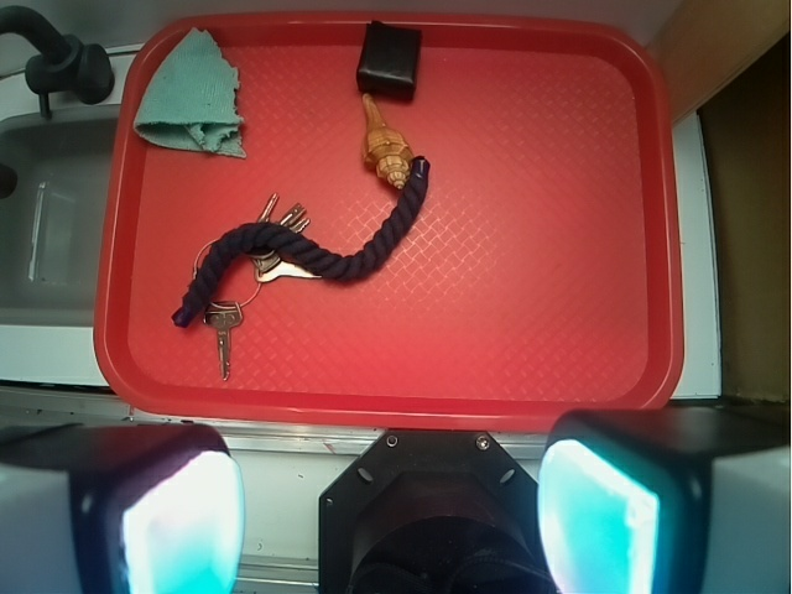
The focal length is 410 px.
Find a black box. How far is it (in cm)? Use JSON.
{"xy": [389, 60], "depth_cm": 29.1}
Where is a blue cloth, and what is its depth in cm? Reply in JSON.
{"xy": [188, 99], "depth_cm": 29.2}
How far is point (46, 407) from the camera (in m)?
0.304
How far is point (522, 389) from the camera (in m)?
0.288
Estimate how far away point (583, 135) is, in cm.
30.2
